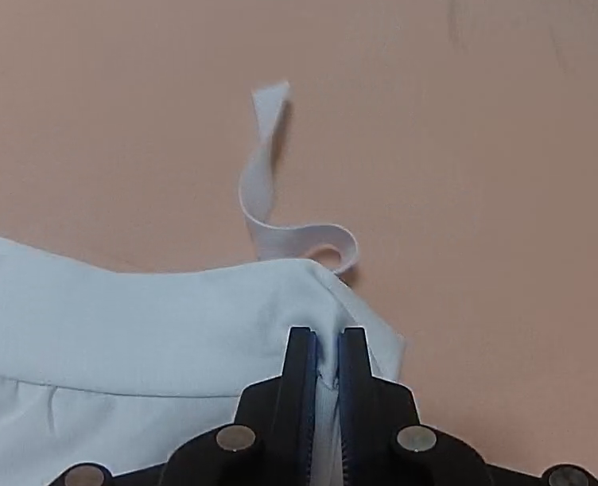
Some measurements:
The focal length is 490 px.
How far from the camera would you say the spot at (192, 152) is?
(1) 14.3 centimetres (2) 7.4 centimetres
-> (1) 14.3 centimetres
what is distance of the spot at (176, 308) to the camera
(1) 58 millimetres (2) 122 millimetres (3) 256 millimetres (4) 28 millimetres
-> (2) 122 millimetres
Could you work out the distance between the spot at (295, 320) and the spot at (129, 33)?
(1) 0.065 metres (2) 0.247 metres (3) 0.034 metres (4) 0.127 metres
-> (4) 0.127 metres
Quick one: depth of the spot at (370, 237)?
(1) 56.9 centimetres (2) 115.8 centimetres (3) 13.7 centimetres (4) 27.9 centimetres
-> (3) 13.7 centimetres
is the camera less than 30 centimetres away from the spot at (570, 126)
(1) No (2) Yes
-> (2) Yes
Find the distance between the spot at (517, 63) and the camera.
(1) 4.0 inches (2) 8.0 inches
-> (2) 8.0 inches
